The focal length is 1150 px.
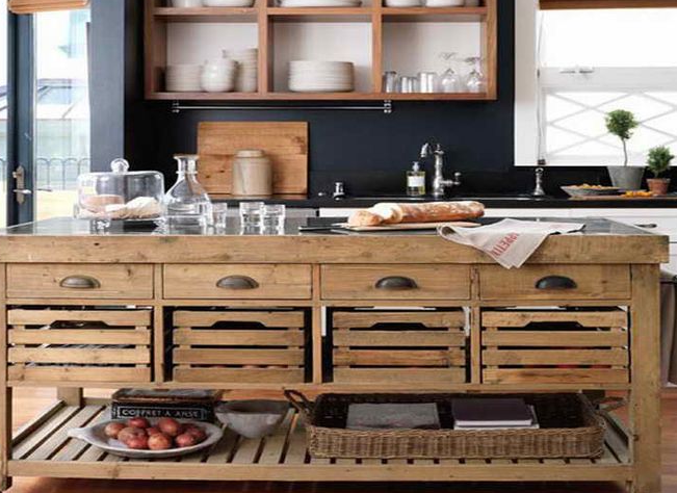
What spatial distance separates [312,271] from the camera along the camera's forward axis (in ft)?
11.8

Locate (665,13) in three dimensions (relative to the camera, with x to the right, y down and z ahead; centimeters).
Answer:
(183, -131, 641)

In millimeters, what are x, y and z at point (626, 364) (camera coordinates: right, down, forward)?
(907, 372, 3611)

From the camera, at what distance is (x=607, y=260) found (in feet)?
11.7

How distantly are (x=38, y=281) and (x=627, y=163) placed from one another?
12.6 feet

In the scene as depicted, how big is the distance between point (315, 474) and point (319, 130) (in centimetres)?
321

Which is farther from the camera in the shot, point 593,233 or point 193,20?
point 193,20

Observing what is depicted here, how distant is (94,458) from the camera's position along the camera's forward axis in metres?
3.75

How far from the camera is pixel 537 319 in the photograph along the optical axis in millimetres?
3658

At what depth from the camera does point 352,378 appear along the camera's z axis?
3.64 m

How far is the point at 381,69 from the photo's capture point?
611 cm

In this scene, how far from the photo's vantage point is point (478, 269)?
11.8 feet

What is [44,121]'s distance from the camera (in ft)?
21.8

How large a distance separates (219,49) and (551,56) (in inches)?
73.9

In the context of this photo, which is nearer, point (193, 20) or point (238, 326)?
point (238, 326)

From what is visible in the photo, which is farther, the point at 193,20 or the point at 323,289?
the point at 193,20

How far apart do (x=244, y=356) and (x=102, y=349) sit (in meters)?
0.45

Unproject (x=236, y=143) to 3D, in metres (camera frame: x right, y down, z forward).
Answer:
(-0.58, -0.59, 6.51)

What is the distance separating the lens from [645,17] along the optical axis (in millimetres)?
6418

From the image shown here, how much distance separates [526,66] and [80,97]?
2564 millimetres

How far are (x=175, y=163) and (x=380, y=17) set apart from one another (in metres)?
1.46
